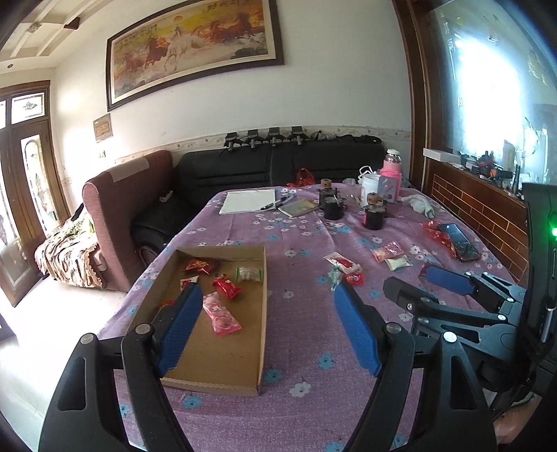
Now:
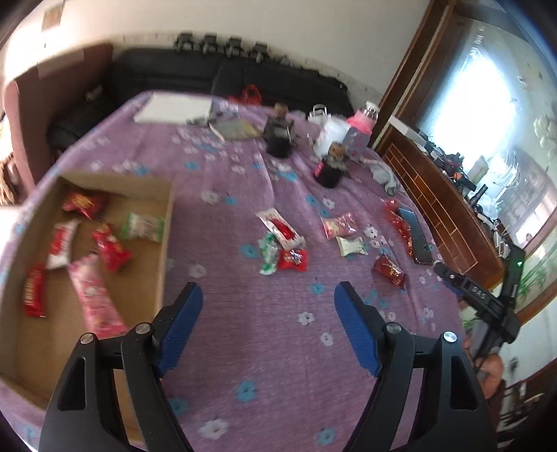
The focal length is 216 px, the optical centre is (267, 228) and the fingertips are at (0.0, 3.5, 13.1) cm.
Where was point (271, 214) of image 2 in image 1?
[334, 255]
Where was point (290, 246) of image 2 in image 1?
[350, 271]
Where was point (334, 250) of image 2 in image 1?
[384, 268]
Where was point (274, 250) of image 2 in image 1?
[338, 275]
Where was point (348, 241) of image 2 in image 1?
[394, 260]
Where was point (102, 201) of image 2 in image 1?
[214, 263]
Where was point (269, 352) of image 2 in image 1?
[342, 335]
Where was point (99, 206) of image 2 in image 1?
[212, 266]
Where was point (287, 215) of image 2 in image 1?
[345, 254]
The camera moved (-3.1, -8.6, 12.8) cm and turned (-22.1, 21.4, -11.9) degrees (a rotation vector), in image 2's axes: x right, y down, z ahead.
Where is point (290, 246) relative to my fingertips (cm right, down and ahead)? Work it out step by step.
Same point in image 1: (350, 271)
Lens distortion: too large to triangulate
Depth by eye ≈ 29.6 cm
Right of the camera = (x - centre x) * depth / focal length = (290 - 267) * 29.6 / 216 = 3.2 cm
Down from the camera = (y - centre y) * depth / focal length = (246 - 228) * 29.6 / 216 = 2.5 cm
From the fingertips = (right, down, depth) - fingertips = (3.2, 2.5, 29.6) - (0.0, 3.5, 13.1) = (3.2, -1.0, 16.5) cm
If I closed now, would that point be between the fingertips? no
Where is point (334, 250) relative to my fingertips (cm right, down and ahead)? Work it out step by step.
Same point in image 1: (384, 268)
Lens distortion: too large to triangulate
Depth by eye ≈ 33.1 cm
Right of the camera ≈ 10.7 cm
Down from the camera ≈ 3.5 cm
From the fingertips = (right, down, depth) - fingertips = (10.7, 3.5, 33.1) - (0.0, 3.5, 13.1) = (10.7, 0.0, 20.0) cm
If I closed now, would that point be between the fingertips? no
